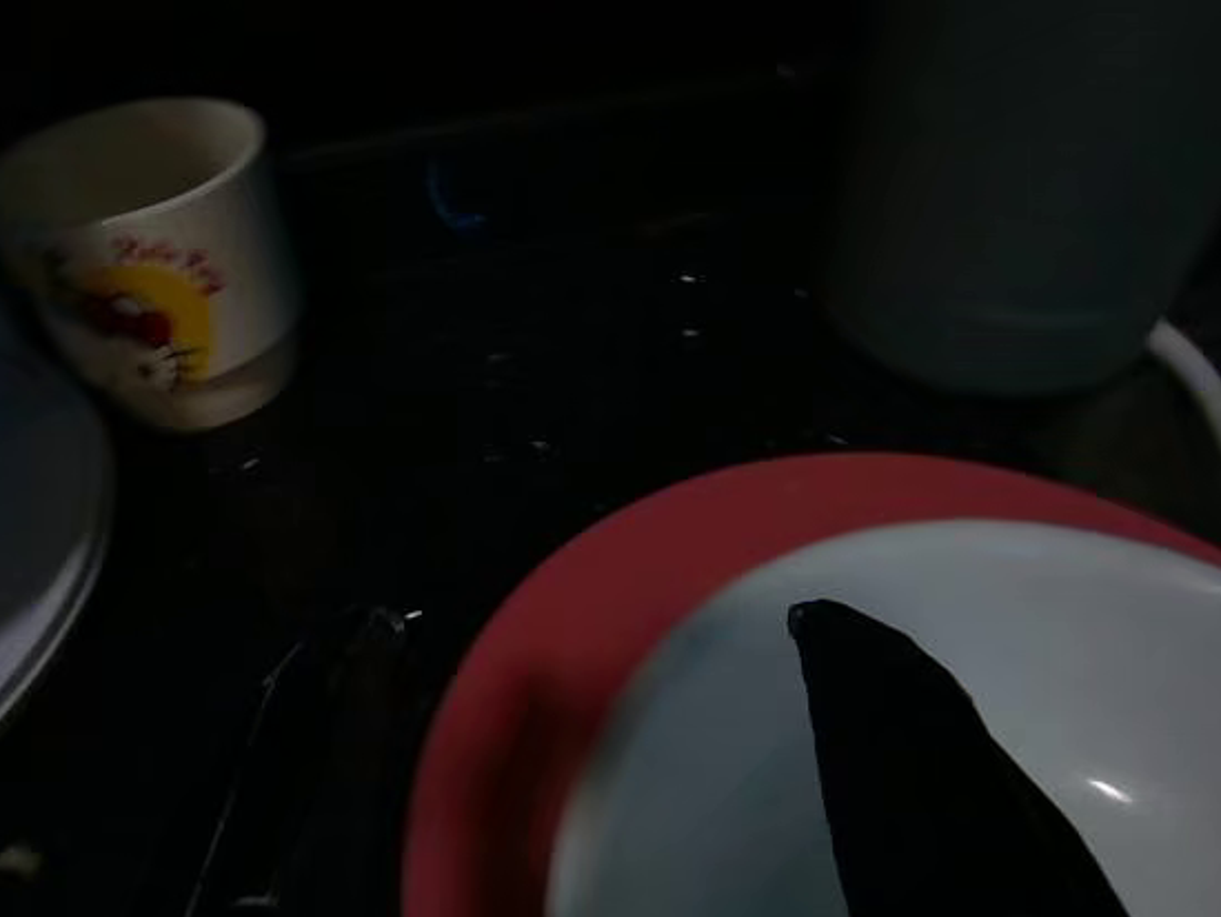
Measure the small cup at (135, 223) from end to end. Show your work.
Real span ≈ 10.2 cm
Edges: (111, 108), (178, 430)
Span in pixels = √((178 - 111)² + (430 - 108)²) = 329 px
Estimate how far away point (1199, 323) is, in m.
0.32
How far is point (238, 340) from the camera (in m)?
0.28
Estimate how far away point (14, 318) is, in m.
0.29
